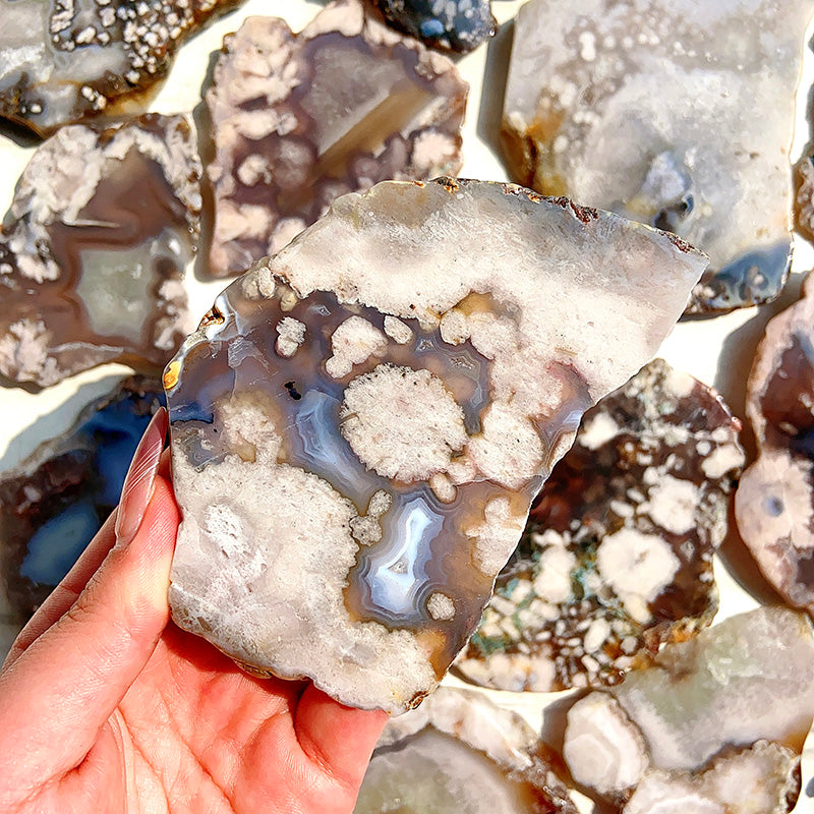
Operator: I'd like the distance from the camera to the mineral specimen at (397, 422). Give it in m.
Robot: 0.207 m.
Operator: Depth of the polished stone surface at (617, 542) from the viewer (m)?
Robot: 0.265 m.
